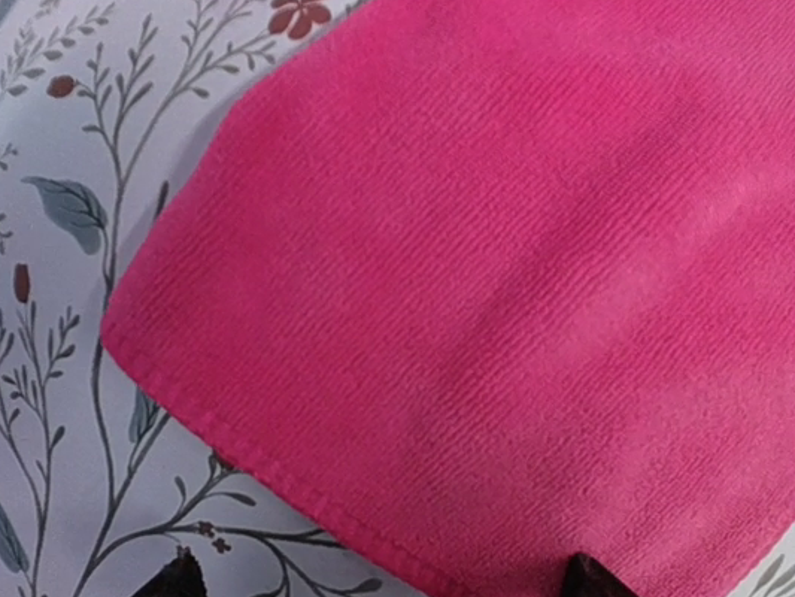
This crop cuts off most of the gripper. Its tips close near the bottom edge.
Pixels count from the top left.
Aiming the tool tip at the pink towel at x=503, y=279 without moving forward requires 0.021 meters right and 0.057 meters up.
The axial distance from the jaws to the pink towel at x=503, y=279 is 0.021 meters.
